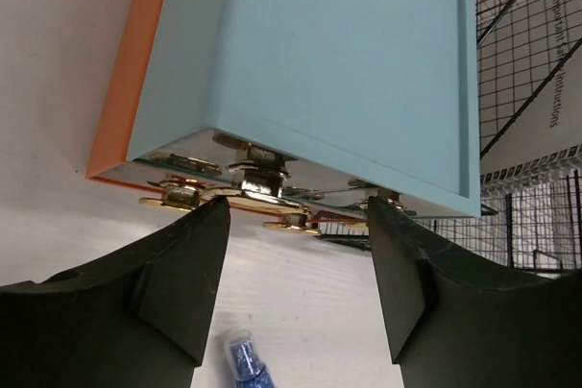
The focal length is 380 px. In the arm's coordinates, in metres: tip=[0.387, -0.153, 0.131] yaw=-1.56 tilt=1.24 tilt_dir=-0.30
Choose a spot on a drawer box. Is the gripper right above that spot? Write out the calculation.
Drawer box: at (337, 51)
Going straight down, the gripper lands at: (173, 222)
Gap right in the picture ≈ 0.000 m
Gap up in the picture ≈ 0.056 m
Picture right, in the arm's axes = (cos(yaw), sin(yaw)) = (cos(-1.56), sin(-1.56)) = (0.011, -1.000)
Picture up, in the arm's axes = (-sin(yaw), cos(yaw)) = (1.000, 0.011)
Move = gap right * picture right + gap up * picture up = 0.000 * (0.011, -1.000) + 0.056 * (1.000, 0.011) = (0.056, 0.001) m
Target = tip + move = (0.387, -0.153) + (0.056, 0.001) = (0.443, -0.152) m
Length of the move = sqrt(0.056^2 + 0.001^2) = 0.056 m
Lined up (within 0.02 m)? 0.056 >= 0.02, so no
